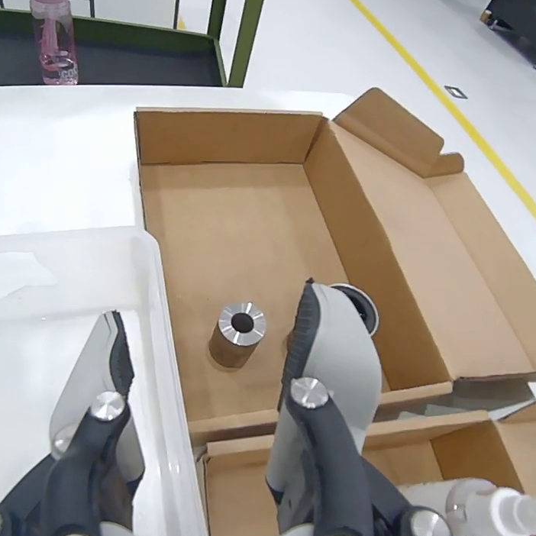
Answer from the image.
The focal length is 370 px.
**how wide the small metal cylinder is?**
Roughly 3.6 centimetres.

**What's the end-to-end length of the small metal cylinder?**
Roughly 6.0 centimetres.

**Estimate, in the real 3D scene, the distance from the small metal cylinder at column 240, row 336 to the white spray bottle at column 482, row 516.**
Roughly 18.0 centimetres.

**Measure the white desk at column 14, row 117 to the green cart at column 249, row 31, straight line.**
Roughly 40.2 centimetres.

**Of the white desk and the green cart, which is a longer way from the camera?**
The green cart.

